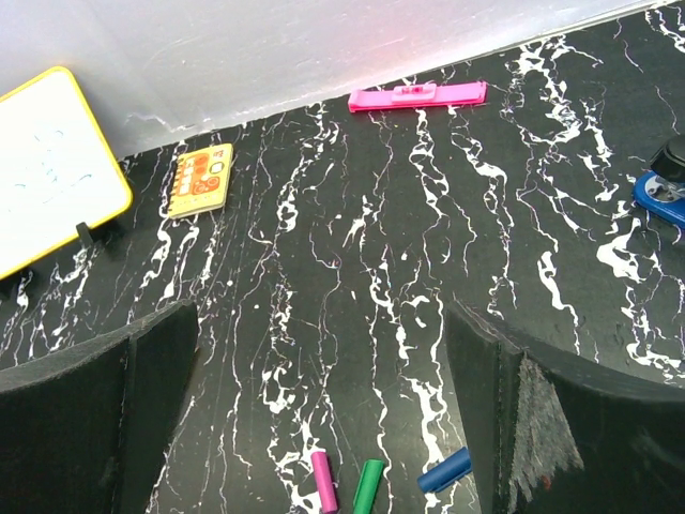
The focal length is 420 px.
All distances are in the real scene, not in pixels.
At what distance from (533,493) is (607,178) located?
36.1cm

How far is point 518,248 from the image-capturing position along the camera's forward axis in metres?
0.362

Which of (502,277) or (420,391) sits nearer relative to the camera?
(420,391)

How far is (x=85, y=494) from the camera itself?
3.20 inches

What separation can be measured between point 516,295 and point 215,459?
0.948 ft

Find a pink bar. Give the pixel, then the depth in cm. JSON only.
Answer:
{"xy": [417, 96], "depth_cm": 48.0}

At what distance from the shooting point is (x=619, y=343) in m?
0.301

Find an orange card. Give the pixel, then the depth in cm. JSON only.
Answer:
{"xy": [201, 180], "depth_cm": 53.6}

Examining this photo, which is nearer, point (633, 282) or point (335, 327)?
point (633, 282)

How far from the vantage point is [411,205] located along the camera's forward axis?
0.422m

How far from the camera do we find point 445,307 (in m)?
0.358

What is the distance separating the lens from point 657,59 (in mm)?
410

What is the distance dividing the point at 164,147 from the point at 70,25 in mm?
178

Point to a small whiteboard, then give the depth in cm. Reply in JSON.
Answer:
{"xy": [48, 171], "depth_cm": 54.4}

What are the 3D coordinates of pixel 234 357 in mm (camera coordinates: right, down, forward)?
(-104, 92, 403)

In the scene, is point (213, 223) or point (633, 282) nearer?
point (633, 282)

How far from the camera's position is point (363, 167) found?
469 millimetres

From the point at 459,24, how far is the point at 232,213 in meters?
0.344

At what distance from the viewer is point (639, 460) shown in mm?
59

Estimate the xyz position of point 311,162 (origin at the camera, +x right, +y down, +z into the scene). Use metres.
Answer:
(-0.037, -0.117, 0.500)
